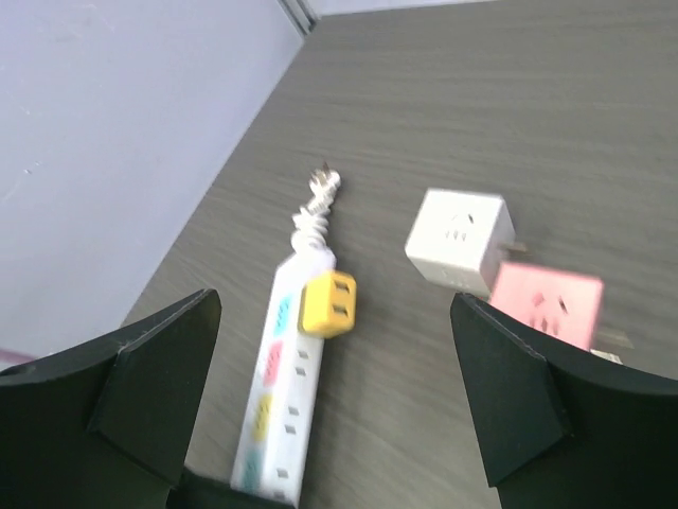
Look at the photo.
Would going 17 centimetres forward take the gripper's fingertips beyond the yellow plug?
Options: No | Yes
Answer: Yes
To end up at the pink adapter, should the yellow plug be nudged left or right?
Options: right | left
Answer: right
